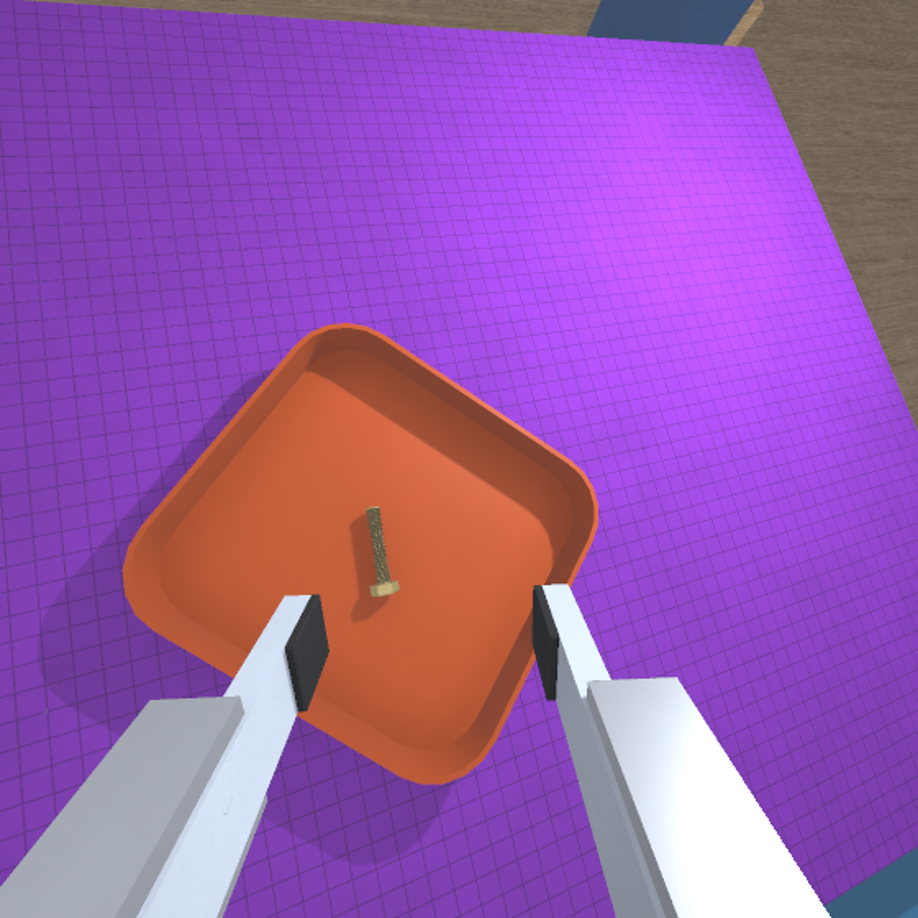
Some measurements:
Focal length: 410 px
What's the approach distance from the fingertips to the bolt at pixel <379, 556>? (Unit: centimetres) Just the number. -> 17.8
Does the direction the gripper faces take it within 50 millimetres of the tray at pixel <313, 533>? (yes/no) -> No
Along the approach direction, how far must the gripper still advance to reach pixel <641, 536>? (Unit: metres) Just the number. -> 0.239
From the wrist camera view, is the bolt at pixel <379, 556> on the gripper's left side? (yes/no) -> Yes
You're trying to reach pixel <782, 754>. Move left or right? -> right
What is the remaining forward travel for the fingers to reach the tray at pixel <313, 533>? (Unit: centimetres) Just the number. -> 19.0
